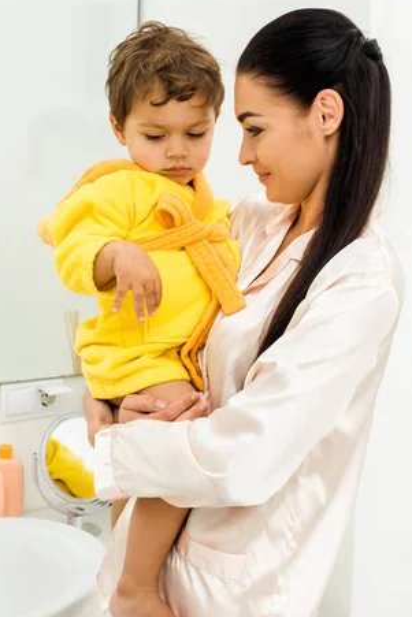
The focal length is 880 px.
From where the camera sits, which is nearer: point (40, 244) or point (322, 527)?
point (322, 527)

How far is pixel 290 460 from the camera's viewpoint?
1.01 metres

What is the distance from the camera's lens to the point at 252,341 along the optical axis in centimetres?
114

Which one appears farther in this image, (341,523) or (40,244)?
(40,244)

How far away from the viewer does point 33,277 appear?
187 centimetres

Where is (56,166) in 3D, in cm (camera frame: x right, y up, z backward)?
(-32, 31, -190)

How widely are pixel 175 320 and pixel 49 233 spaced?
0.24m

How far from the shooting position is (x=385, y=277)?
104cm

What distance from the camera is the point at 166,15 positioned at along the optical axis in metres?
1.90

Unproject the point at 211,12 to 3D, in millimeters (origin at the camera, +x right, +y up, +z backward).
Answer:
(11, 589, -1750)

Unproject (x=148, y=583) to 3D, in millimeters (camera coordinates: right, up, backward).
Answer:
(-74, -355, -1135)

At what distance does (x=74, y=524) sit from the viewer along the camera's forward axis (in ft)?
5.96

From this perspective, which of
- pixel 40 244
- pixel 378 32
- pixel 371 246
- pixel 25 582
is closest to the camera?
pixel 371 246

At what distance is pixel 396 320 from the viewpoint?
1.06 meters

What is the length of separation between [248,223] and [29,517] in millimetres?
828

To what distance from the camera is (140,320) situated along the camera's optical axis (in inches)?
44.1

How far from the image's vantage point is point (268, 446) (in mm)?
986

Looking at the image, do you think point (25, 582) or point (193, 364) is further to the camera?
point (25, 582)

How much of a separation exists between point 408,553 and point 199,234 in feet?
2.18

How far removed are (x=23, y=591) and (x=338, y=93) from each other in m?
1.05

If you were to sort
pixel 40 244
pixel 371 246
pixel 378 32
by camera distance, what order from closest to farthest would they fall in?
pixel 371 246
pixel 378 32
pixel 40 244

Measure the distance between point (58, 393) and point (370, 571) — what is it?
2.48 ft

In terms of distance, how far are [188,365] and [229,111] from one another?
707mm
